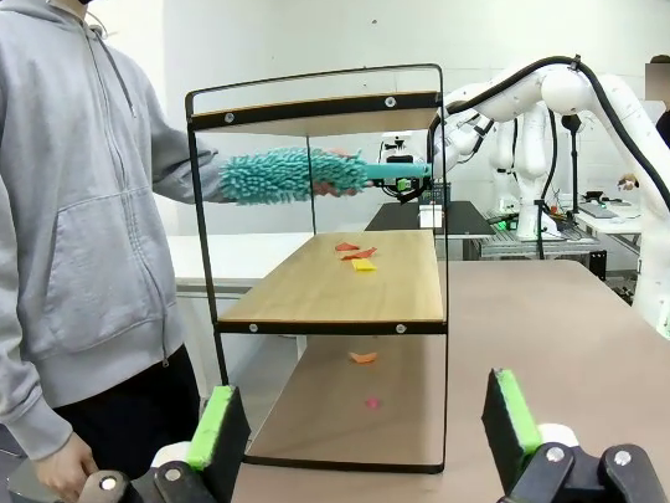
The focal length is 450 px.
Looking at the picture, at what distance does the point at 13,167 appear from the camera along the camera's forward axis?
0.400 metres

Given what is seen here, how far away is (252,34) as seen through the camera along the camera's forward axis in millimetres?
3069

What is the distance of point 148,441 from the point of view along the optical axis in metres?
0.602

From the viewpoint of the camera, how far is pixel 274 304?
409 mm

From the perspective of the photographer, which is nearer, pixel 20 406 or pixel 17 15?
pixel 20 406

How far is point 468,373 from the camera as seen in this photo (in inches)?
22.38

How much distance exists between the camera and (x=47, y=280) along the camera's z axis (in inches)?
17.70

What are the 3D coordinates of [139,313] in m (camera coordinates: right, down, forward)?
(-0.261, 0.083, 0.560)

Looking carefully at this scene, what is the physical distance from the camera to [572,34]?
10.559 feet

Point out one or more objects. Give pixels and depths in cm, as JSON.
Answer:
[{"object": "shelf", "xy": [340, 292], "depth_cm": 43.6}]

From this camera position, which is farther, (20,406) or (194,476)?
(20,406)

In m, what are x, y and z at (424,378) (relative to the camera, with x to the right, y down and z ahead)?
(0.118, 0.165, 0.567)

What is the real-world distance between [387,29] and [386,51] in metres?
0.202

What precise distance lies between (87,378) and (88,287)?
116 mm

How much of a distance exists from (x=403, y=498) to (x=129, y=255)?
1.438 feet

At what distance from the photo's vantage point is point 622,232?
68.94 inches

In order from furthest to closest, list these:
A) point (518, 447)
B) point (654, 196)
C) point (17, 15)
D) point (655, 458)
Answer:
point (654, 196)
point (17, 15)
point (655, 458)
point (518, 447)

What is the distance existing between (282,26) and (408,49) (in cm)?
110.5
